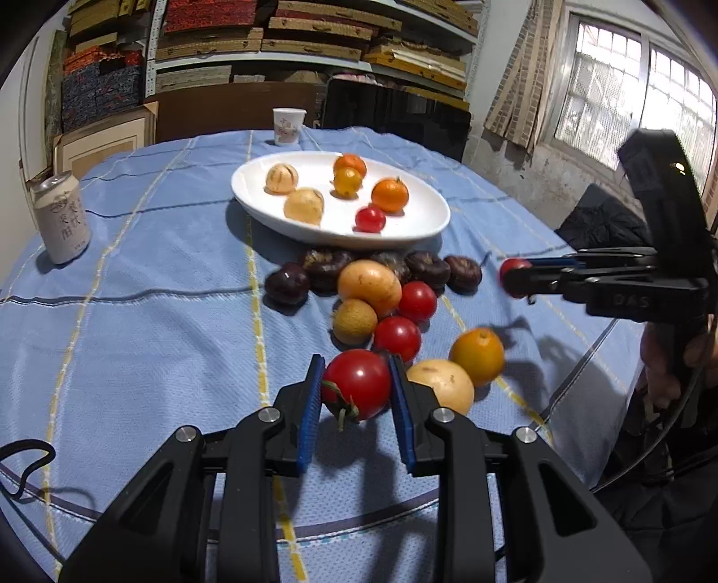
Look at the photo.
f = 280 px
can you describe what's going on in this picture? a black gripper is closing around a red tomato on a table with a blue cloth, with more small round produce and a white plate behind it and another gripper held at the right.
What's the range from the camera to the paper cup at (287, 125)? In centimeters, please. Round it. 50 centimetres
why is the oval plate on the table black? the plate is actually white, not black.
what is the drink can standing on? the blue tablecloth
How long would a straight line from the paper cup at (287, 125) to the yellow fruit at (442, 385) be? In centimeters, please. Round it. 58 centimetres
